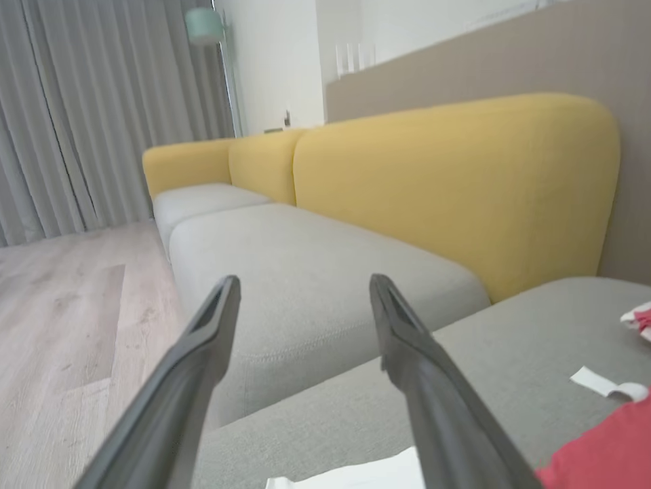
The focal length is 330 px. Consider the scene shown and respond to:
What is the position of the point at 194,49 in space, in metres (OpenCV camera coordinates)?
(-1.224, -1.818, 3.049)

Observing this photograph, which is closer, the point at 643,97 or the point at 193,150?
the point at 643,97

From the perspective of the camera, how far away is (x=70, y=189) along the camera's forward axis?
2.779 meters

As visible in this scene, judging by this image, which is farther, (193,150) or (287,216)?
(193,150)

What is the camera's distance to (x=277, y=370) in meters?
0.485

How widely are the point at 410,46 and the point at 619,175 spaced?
3.601ft

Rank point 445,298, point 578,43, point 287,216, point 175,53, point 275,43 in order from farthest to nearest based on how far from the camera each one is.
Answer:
1. point 175,53
2. point 275,43
3. point 287,216
4. point 578,43
5. point 445,298

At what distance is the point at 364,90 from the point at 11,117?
9.570ft

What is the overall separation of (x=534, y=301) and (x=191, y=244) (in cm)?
91.1

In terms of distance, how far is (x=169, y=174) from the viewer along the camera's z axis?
8.013ft

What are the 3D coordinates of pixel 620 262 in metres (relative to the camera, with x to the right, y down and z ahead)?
(0.683, 0.042, 0.788)

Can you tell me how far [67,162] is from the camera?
2.728 m

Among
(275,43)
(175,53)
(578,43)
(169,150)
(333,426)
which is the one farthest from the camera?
(175,53)

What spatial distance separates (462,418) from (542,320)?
47.6cm

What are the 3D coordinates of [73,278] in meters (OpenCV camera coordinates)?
(-1.446, 0.191, 1.773)

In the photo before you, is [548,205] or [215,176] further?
[215,176]

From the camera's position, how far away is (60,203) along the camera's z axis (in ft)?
9.032

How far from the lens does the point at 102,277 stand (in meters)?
1.760

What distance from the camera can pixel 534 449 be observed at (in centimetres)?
26.6

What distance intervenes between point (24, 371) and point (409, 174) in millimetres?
1373

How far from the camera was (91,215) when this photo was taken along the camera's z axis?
2.895 metres

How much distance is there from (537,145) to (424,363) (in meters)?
0.707

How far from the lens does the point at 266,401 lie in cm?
47.2
